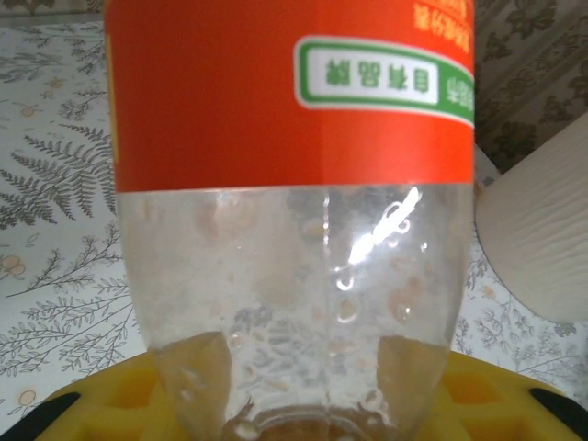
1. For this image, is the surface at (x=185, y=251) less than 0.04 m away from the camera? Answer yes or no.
no
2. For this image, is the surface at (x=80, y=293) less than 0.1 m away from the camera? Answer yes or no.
no
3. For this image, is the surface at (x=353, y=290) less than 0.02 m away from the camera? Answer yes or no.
no
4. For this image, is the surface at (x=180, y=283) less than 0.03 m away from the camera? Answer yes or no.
no
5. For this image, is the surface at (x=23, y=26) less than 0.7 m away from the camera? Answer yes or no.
yes
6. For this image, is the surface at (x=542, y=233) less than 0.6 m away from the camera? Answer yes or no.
yes
